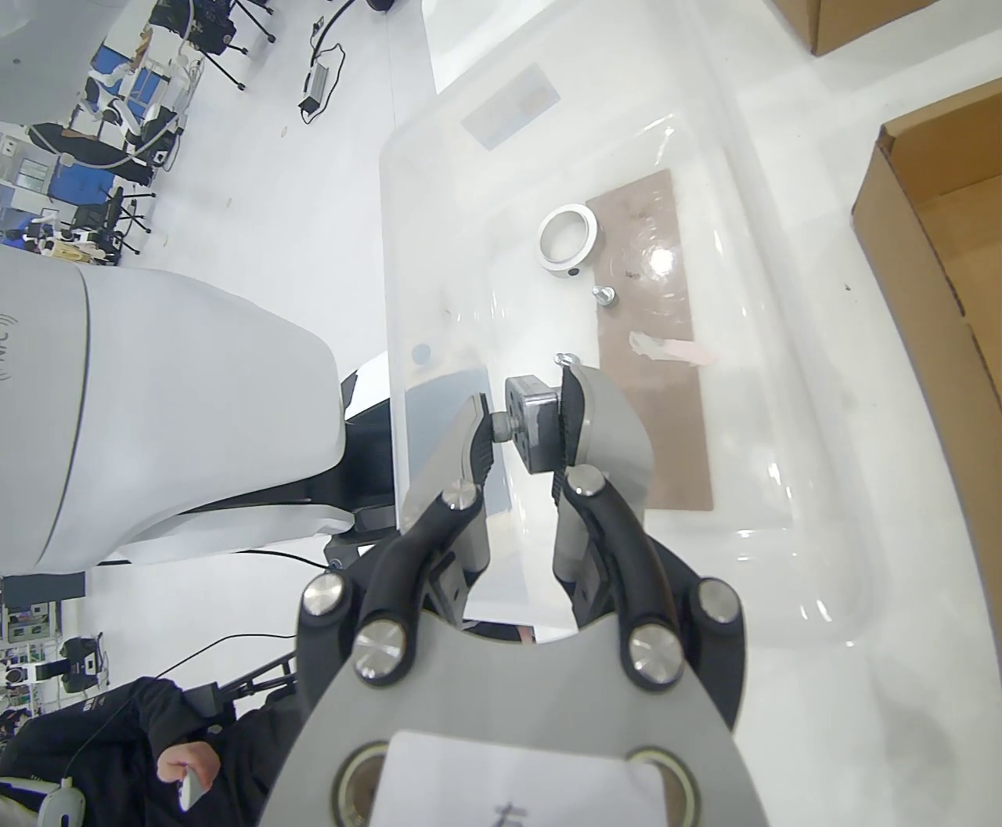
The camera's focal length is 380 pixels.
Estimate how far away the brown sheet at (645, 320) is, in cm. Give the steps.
Real size: about 21.7 cm
Opposite edges: (619, 188), (683, 510)
Size in the image = sqrt((683 - 619)^2 + (510 - 188)^2) = 328 px
Depth = focal length * real size / size in the image = 380 * 21.7 / 328 = 25.1 cm
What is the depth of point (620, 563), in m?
0.072
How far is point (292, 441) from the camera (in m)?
0.308
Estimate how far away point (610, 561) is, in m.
0.073
